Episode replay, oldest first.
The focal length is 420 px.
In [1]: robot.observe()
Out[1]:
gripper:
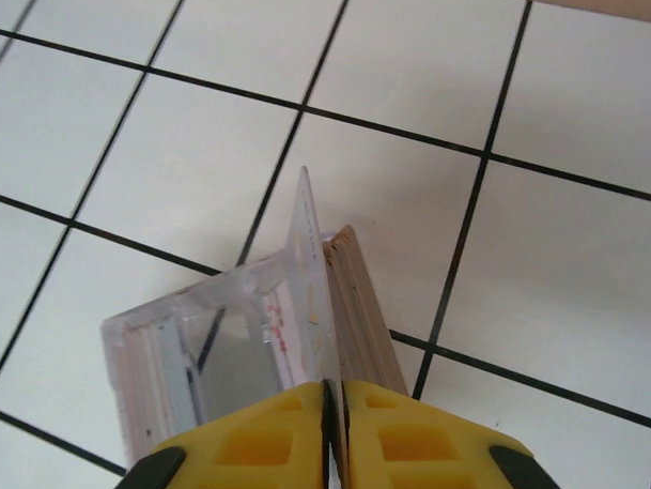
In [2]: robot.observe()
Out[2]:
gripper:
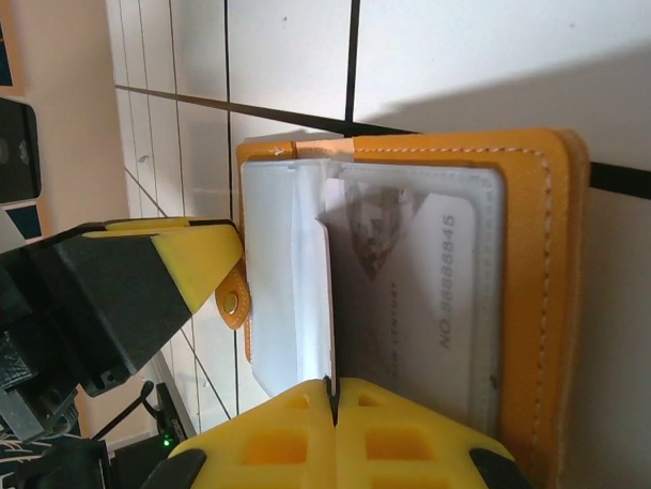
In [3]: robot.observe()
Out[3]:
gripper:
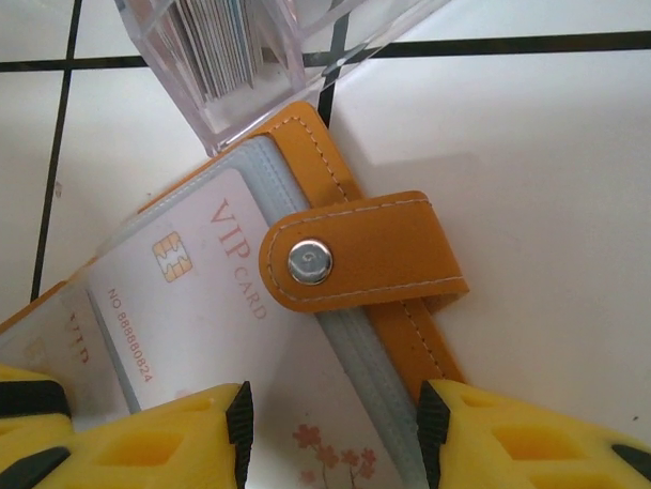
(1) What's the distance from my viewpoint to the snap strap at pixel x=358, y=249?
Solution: 8.7 cm
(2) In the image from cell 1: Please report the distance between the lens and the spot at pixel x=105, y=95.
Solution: 24.9 cm
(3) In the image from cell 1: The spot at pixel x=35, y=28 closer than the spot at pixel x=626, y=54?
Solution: No
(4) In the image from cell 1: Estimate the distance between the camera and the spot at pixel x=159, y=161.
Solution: 23.3 cm
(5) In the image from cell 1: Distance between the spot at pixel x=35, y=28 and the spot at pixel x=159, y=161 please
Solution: 13.5 cm
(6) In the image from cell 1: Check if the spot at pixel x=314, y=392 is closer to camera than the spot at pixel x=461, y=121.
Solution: Yes
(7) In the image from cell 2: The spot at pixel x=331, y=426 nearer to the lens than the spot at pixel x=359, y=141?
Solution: Yes
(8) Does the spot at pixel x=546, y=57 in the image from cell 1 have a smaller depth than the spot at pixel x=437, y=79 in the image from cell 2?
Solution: No
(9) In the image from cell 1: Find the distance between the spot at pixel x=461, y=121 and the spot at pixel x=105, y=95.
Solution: 20.4 cm
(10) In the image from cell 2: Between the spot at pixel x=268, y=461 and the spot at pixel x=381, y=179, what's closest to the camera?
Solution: The spot at pixel x=268, y=461
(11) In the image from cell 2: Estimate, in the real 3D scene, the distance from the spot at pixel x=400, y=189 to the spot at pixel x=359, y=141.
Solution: 2.1 cm
